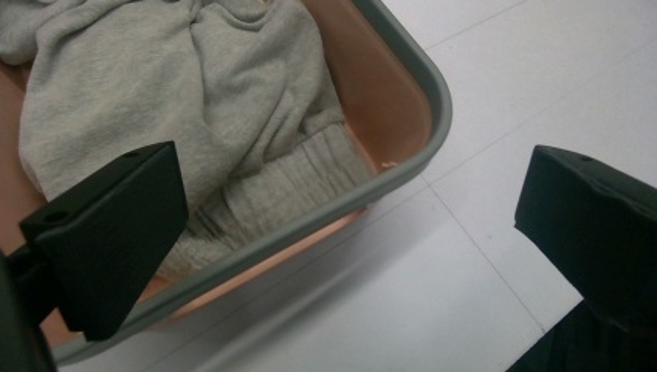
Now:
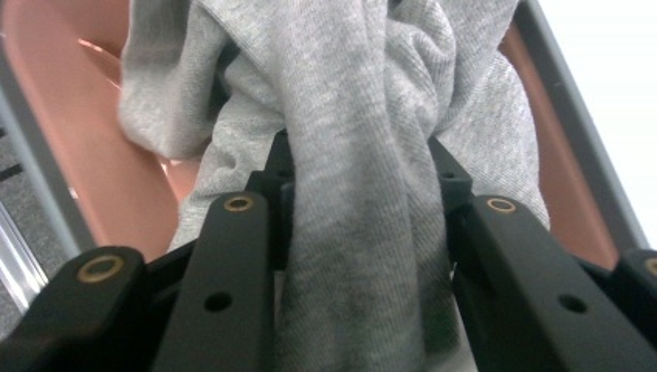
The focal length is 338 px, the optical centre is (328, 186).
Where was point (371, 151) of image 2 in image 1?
out of view
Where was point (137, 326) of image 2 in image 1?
on the gripper
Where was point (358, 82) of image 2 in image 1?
out of view
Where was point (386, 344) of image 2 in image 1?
out of view
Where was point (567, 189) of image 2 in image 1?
[352, 25]
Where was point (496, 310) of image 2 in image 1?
on the gripper
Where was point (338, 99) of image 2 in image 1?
out of view
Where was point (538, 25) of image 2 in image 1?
out of view
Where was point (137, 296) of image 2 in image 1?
on the gripper
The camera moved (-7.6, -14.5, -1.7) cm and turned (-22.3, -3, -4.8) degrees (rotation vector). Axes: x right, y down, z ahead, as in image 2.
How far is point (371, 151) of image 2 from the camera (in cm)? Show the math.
Match in image 1: out of view, so can't triangulate
Estimated depth ≈ 7.0 cm
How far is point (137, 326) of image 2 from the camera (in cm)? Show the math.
Match in image 1: it moves with the camera, so can't triangulate
Estimated depth ≈ 6.1 cm
